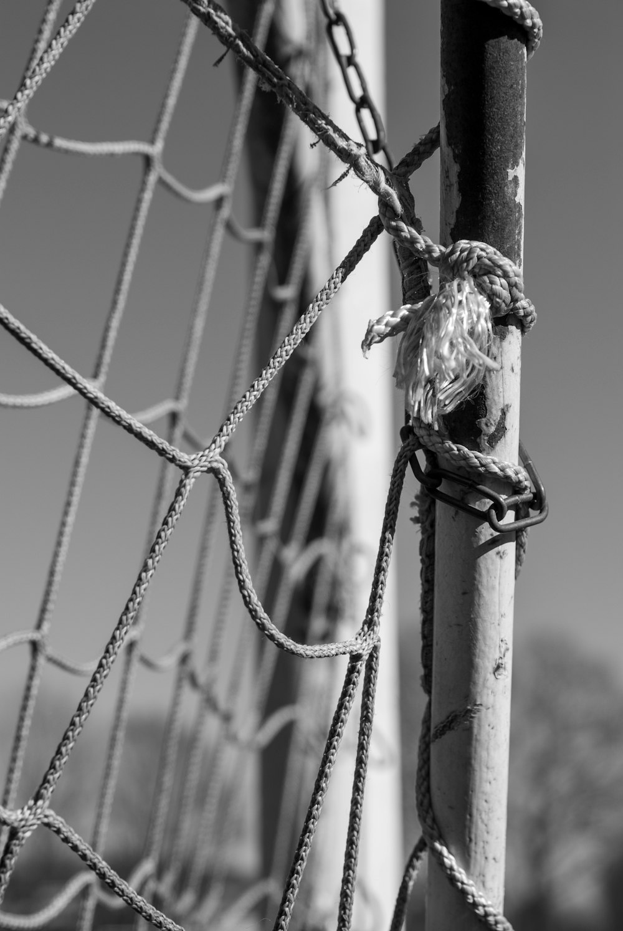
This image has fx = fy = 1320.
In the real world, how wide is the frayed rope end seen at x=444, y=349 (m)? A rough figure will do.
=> 0.04
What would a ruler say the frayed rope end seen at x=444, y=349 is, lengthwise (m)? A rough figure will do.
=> 0.06
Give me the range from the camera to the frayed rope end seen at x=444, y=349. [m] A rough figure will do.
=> 0.48
